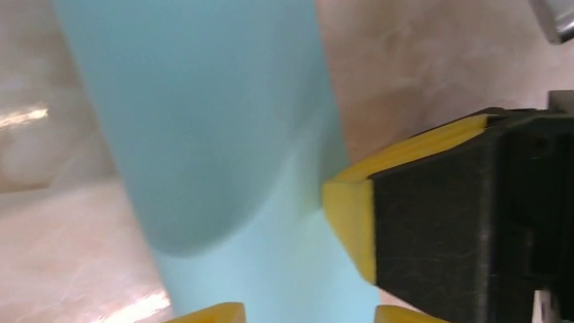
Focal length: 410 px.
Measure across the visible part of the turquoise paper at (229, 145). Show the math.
Actual size ≈ 8.0 cm
Edge pixels: (126, 185), (335, 106)
Size in the image = √((335 − 126)² + (185 − 106)²) = 223 px
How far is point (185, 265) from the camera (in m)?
0.145
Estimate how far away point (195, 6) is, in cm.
12.8
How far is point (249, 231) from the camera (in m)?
0.153
